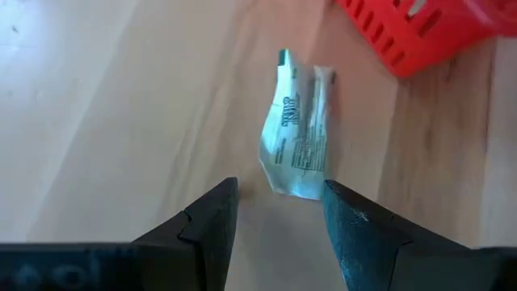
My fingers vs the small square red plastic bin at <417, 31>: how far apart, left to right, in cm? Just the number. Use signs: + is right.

4.7

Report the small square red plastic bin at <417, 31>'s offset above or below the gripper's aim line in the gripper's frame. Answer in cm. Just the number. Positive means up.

6.3

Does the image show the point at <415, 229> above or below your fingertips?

below

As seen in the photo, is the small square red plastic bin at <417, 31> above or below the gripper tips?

above

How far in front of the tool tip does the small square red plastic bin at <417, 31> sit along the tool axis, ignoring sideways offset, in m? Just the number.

0.006

